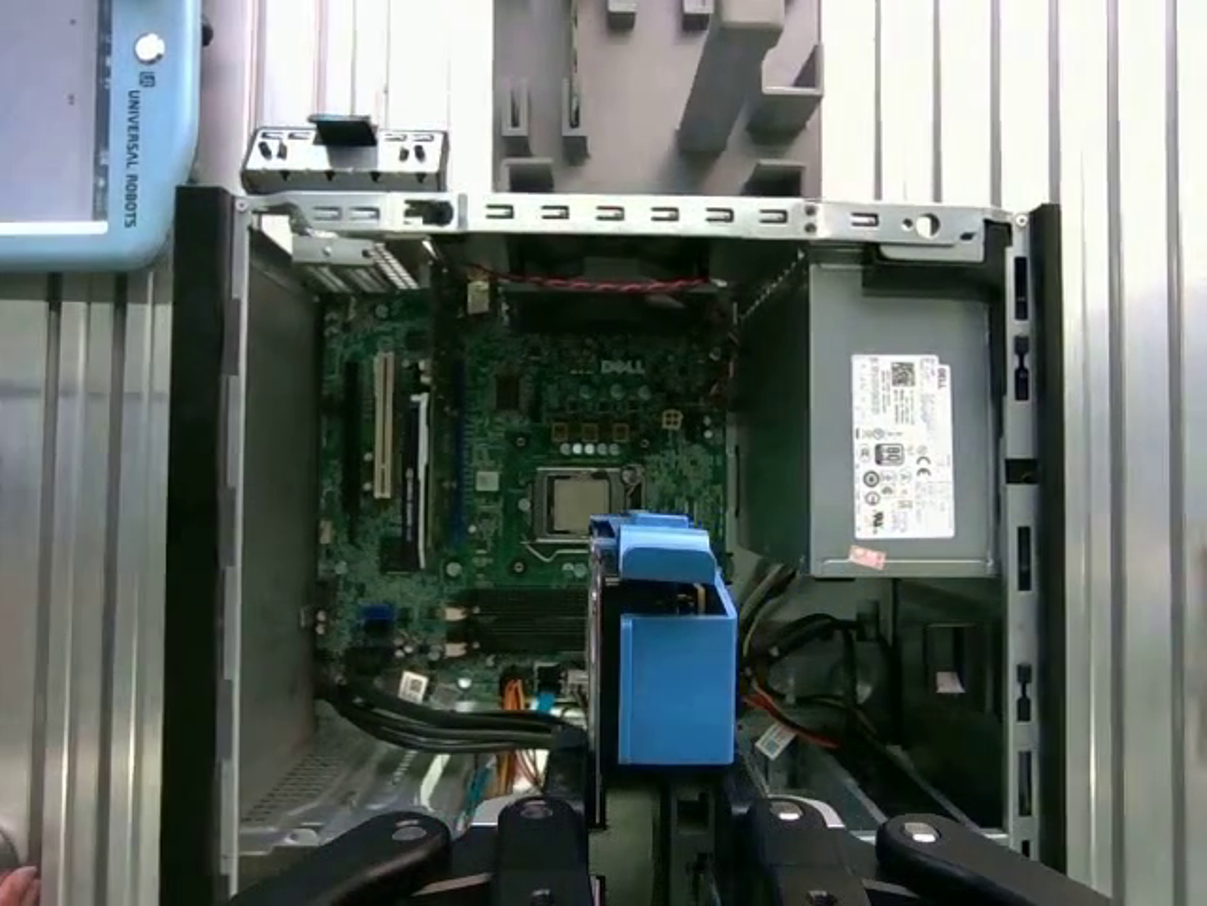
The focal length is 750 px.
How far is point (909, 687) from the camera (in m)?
0.442
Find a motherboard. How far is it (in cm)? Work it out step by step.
Position in the image: (496, 414)
Edge pixels: (320, 485), (724, 495)
Span in the image = sqrt((724 - 320)^2 + (495 - 485)^2) = 404 px
Real span: about 24.2 cm
Depth = focal length * real span / span in the image = 750 * 24.2 / 404 = 44.9 cm
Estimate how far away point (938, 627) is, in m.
0.317
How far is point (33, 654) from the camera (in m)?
0.452
